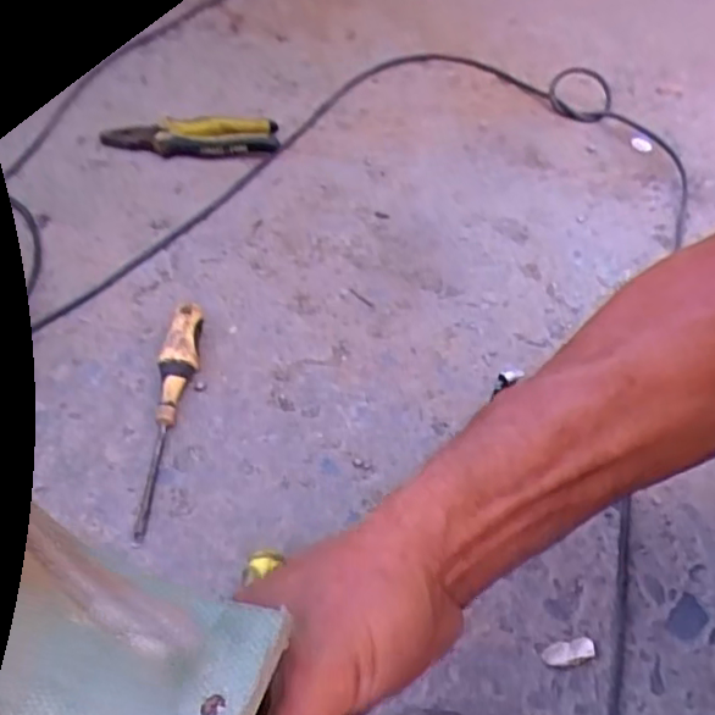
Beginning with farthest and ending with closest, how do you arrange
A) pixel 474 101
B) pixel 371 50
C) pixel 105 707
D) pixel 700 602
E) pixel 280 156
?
pixel 371 50
pixel 474 101
pixel 280 156
pixel 700 602
pixel 105 707

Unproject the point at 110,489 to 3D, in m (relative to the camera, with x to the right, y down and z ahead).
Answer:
(-0.191, 0.102, 0.555)

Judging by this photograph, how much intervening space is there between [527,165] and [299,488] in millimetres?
501

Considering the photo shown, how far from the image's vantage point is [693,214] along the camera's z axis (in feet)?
2.712

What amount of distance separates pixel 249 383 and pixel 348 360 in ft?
0.295

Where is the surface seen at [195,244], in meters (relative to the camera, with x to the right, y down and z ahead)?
(-0.163, -0.114, 0.726)

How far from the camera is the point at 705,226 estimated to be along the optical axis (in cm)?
81.4

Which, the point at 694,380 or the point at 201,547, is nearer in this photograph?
the point at 694,380

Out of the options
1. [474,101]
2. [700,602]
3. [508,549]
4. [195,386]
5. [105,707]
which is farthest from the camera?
[474,101]

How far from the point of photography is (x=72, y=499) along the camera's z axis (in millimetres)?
548

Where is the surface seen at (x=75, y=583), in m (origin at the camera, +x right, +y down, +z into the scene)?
(-0.105, 0.084, 0.266)

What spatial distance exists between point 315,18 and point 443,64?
0.781 ft

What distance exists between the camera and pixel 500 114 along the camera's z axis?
0.897 metres

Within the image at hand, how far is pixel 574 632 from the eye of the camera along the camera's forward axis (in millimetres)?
508

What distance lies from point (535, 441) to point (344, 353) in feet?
1.192

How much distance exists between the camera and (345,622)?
25.0 cm

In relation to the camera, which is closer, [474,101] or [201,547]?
[201,547]

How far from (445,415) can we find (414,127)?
42.1cm

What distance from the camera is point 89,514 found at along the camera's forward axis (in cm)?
54.2

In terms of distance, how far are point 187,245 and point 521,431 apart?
20.06 inches

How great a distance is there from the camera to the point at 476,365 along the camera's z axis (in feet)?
2.133

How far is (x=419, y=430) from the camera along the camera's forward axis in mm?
604
